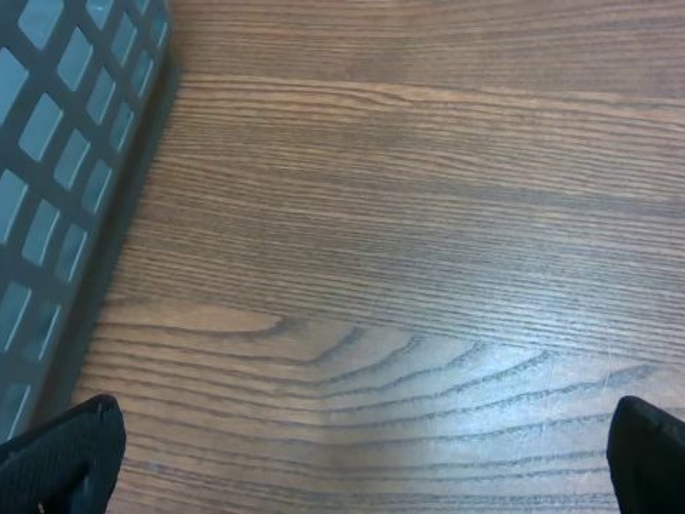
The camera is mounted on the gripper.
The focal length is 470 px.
- lens-to-point (627, 320) distance: 22.3 cm
- estimated depth of point (86, 67): 20.3 cm
- sensor-to-point (249, 471) distance: 22.0 cm
